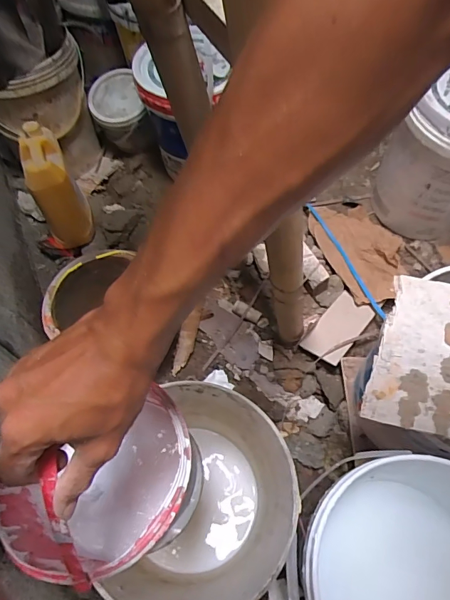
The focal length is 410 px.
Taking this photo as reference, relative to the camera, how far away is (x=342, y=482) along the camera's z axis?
57.6 cm

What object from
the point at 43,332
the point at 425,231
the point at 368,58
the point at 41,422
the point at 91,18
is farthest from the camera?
the point at 91,18

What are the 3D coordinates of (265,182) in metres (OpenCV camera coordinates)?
(0.019, -0.056, 0.198)

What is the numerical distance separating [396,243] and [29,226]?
104.4cm

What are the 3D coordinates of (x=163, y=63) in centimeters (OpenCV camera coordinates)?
(-9.0, -34.4, 60.3)

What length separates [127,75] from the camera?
1.292 meters

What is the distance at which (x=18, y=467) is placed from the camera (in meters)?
0.244

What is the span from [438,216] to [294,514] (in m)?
0.843

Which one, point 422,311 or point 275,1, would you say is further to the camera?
point 422,311

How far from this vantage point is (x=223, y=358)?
1.028m

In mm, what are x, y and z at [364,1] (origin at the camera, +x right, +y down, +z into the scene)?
(51, -109, 151)

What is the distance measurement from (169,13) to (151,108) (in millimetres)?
529

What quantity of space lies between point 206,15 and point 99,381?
1.564ft

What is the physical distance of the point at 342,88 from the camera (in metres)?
0.170

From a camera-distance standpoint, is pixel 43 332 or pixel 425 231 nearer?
pixel 43 332

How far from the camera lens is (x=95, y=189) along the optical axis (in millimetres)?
1322

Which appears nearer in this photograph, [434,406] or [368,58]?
[368,58]

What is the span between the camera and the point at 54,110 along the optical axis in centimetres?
114.6

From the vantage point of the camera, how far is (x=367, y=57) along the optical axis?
162mm

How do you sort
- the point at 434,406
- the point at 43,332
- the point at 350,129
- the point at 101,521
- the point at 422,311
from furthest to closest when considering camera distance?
the point at 43,332
the point at 422,311
the point at 434,406
the point at 101,521
the point at 350,129

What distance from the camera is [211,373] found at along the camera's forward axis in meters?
1.018

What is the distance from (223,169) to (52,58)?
110.8cm

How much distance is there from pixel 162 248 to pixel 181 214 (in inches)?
0.85
